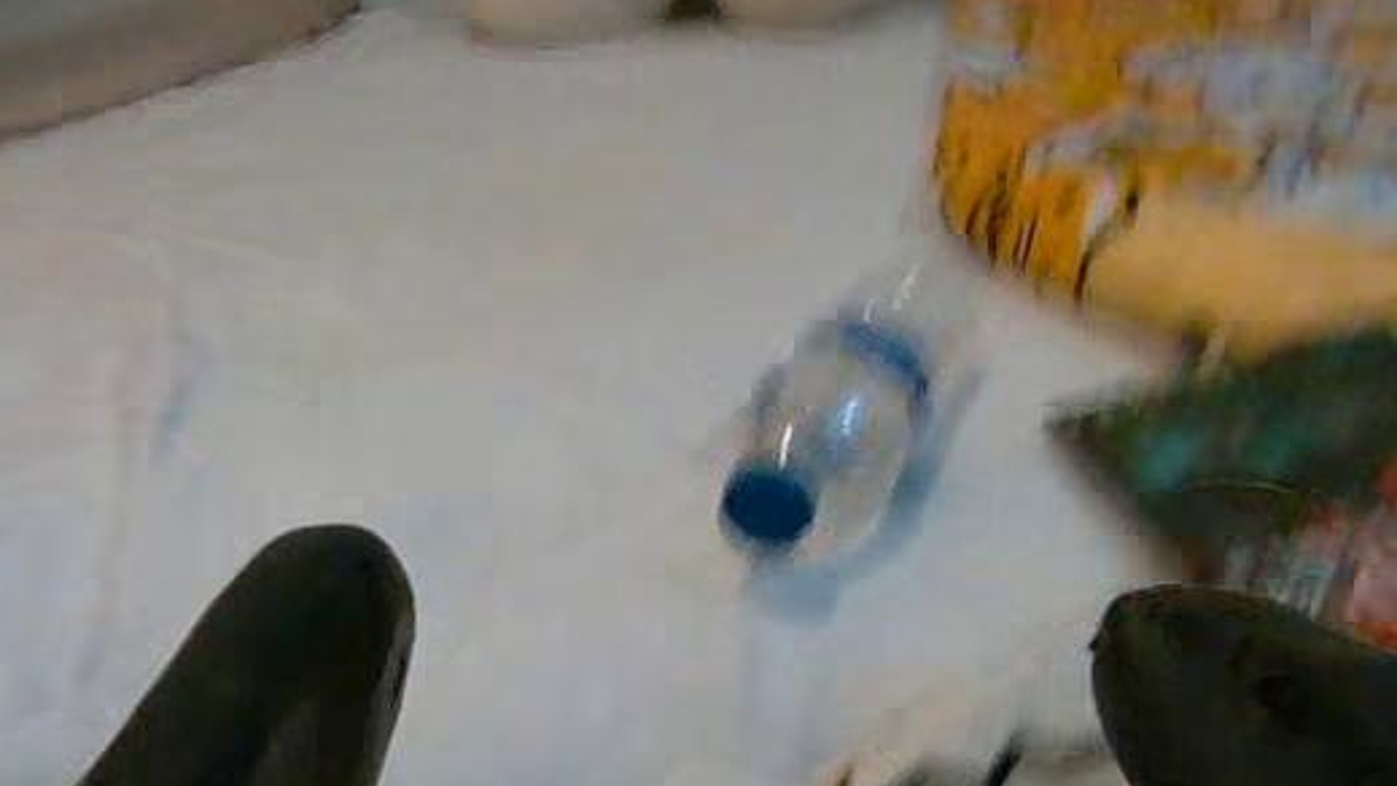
Is the blue cap at (768, 502) under 1 centimeter across? Return JSON.
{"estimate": false}
the move from the bottle at (854, 421) to the blue cap at (768, 502) in camera left/right, up/down, forward/back? Measure in centimetres. Use signs: + is right and up and forward. Return JSON.
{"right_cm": -3.5, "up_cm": -3.0, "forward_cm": -4.2}
